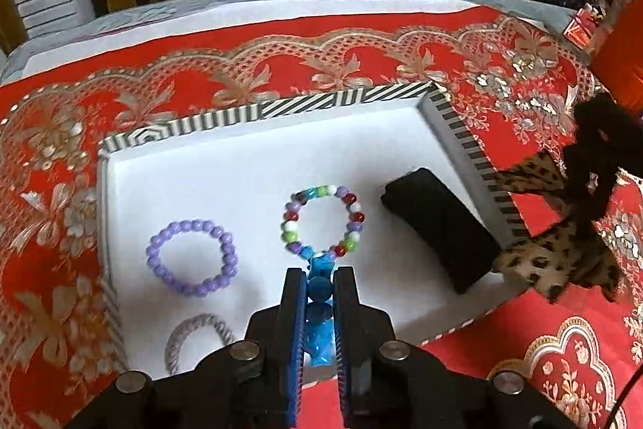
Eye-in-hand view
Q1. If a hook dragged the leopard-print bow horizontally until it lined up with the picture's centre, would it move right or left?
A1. Left

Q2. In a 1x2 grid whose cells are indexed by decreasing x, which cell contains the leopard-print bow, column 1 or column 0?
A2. Column 0

